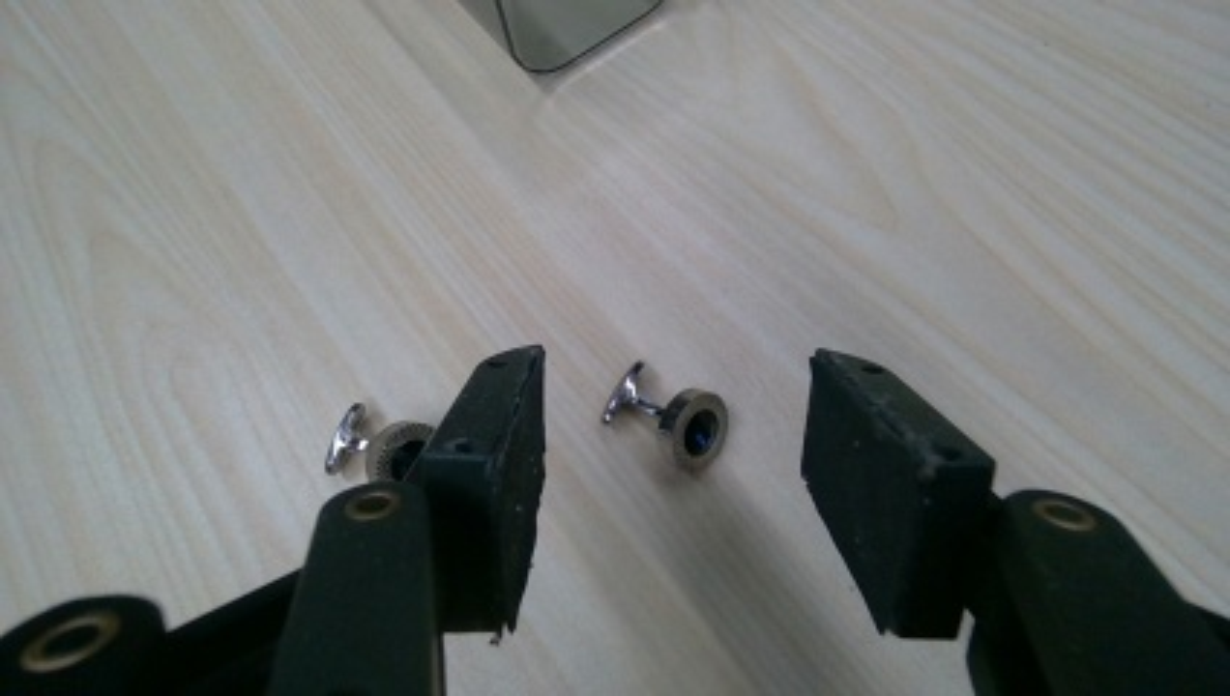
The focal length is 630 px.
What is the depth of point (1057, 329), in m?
0.152
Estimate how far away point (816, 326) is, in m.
0.156
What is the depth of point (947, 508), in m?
0.068
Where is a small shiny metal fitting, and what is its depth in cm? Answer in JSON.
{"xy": [694, 419], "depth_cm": 14.1}
